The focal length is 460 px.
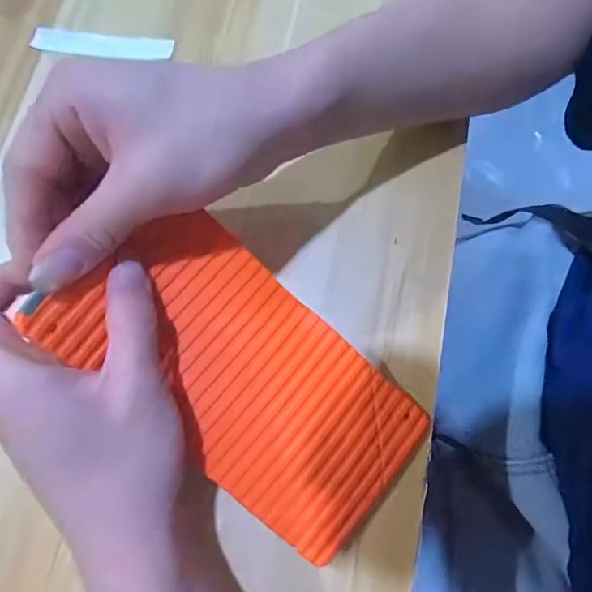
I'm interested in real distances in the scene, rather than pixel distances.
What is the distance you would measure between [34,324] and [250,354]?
0.099 meters

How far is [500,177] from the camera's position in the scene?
0.618 meters

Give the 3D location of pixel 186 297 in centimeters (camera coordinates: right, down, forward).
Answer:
(-5.5, 0.1, 23.1)

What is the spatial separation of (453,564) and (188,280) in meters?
0.267

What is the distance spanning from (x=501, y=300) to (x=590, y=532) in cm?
17.4

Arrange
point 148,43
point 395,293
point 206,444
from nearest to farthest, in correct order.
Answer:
point 206,444 < point 395,293 < point 148,43

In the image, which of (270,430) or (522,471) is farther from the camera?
(522,471)

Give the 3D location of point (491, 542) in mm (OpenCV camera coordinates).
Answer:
(136, 171, 318)

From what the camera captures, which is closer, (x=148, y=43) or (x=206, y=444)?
(x=206, y=444)

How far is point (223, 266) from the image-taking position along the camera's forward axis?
0.778ft

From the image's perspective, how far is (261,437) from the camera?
23.3 centimetres

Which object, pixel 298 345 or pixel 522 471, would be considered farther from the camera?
pixel 522 471

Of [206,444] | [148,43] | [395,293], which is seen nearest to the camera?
[206,444]

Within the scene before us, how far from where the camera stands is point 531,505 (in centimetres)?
30.6

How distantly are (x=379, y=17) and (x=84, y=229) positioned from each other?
16.9 centimetres

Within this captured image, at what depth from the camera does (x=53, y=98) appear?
18.0 cm

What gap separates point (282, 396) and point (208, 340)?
4.9 cm

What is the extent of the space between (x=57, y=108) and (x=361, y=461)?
0.216 m

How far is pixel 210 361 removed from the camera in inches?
9.11

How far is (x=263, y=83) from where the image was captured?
203 mm

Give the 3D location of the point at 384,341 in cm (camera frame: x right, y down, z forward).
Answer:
(5.3, 2.7, 27.4)

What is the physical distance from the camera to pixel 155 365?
0.653 ft

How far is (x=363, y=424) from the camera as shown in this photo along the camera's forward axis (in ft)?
0.809
